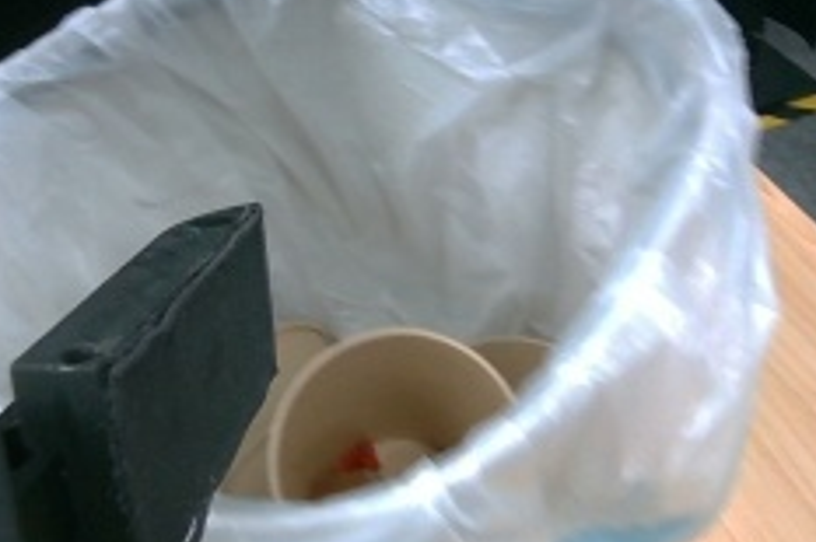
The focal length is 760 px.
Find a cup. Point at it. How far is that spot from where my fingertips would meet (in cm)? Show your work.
Where the fingertips would meet: pixel (562, 253), depth ≈ 11.2 cm
Cup: pixel (393, 396), depth ≈ 29.9 cm
Ahead = object depth − fingertip depth = 29.9 − 11.2 = 18.7 cm
Right of the fingertips ≈ -5.1 cm
Down from the fingertips ≈ 7.0 cm
Distance = √(ahead² + right² + down²) = √(18.7² + (-5.1)² + 7.0²) = 20.6 cm
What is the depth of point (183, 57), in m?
0.257
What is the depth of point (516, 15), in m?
0.249
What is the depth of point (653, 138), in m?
0.232
